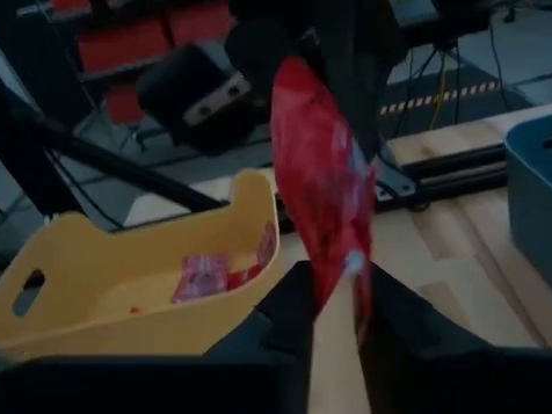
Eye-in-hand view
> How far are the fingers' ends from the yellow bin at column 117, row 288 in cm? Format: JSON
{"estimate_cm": 44.8}
